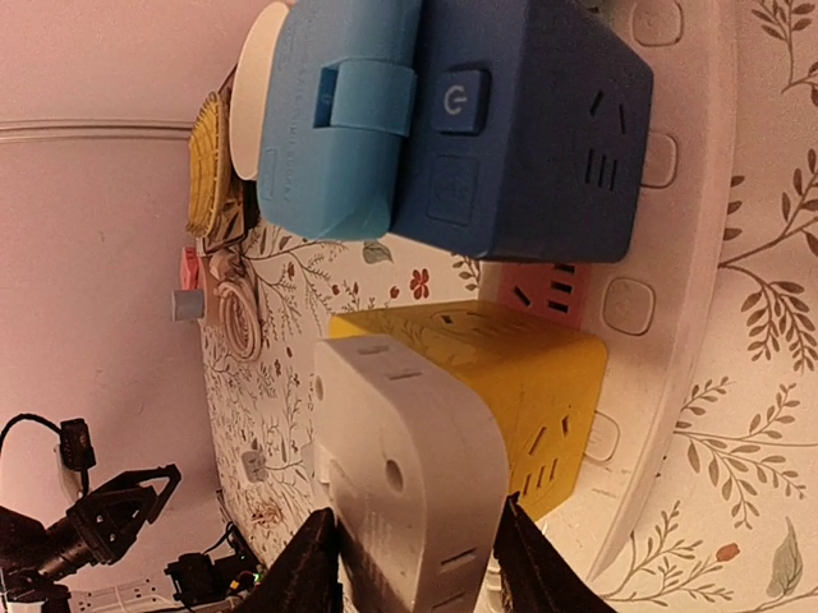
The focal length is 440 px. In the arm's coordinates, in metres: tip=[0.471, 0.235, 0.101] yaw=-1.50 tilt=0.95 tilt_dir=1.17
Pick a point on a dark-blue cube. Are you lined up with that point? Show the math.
Dark-blue cube: pixel (518, 142)
Going straight down, the gripper lands at: (417, 527)
Offset right in the picture ≈ 0.027 m
Offset up in the picture ≈ 0.080 m
Picture right, in the arm's axes = (cos(yaw), sin(yaw)) = (cos(-1.50), sin(-1.50)) = (0.071, -0.997)
Picture up, in the arm's axes = (-sin(yaw), cos(yaw)) = (0.997, 0.071)
Move = offset right × picture right + offset up × picture up = 0.027 × (0.071, -0.997) + 0.080 × (0.997, 0.071) = (0.082, -0.021) m
Goal = tip + move = (0.471, 0.235) + (0.082, -0.021) = (0.553, 0.214) m
Length of the move = √(0.082² + (-0.021)²) = 0.085 m
Lined up (within 0.02 m)? 0.085 ≥ 0.02, so no
